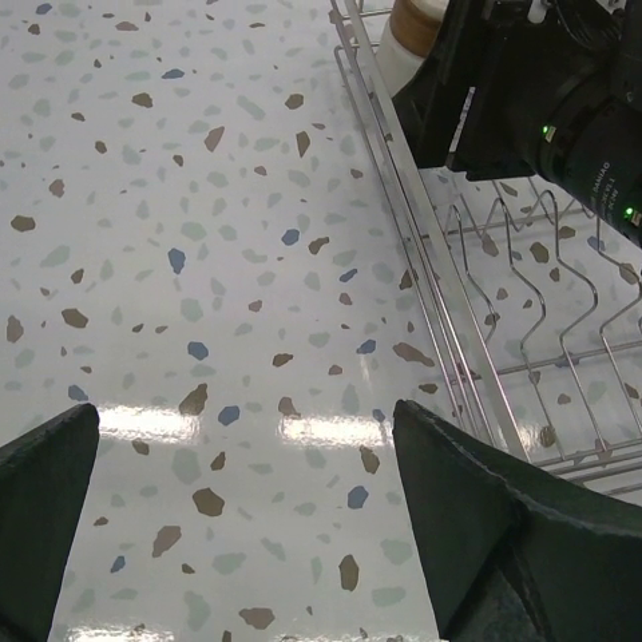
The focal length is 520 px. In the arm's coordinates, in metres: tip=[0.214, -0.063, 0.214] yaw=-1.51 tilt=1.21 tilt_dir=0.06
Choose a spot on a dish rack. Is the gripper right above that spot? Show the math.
Dish rack: pixel (566, 355)
Where the gripper would land: (252, 477)
Offset right in the image ≈ 0.229 m
Offset up in the image ≈ 0.087 m
Image right, in the arm's axes = (cos(yaw), sin(yaw)) = (cos(-1.51), sin(-1.51)) = (0.061, -0.998)
Image up, in the arm's axes = (-sin(yaw), cos(yaw)) = (0.998, 0.061)
Move = offset right · image right + offset up · image up = 0.229 · (0.061, -0.998) + 0.087 · (0.998, 0.061) = (0.101, -0.223) m
Target = tip + move = (0.214, -0.063) + (0.101, -0.223) = (0.315, -0.286) m
Length of the move = √(0.101² + (-0.223)²) = 0.245 m
Lined up (within 0.02 m)? 0.245 ≥ 0.02, so no
